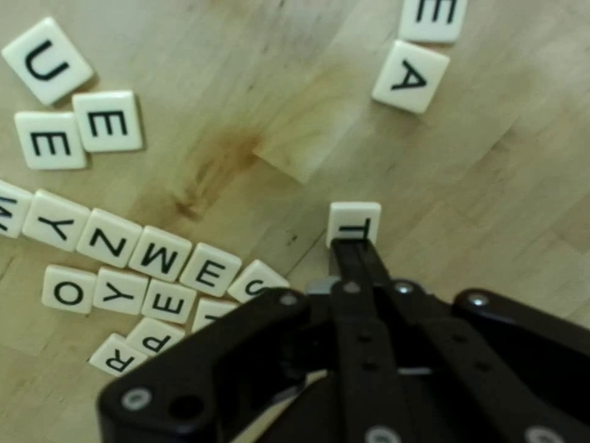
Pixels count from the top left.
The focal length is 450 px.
From this vantage point, how far off is the tile at (412, 77) (m)? Return JSON.
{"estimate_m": 0.147}
What is the direct line distance between the spot at pixel (40, 395) and the tile at (412, 77) (m)? Return JSON.
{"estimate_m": 0.206}
Can you tell if the spot at pixel (174, 107) is more than 0.1 meters away from the camera? Return JSON.
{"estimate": true}
is the spot at pixel (40, 395) closer than 0.36 meters to the camera
Return JSON.
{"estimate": true}
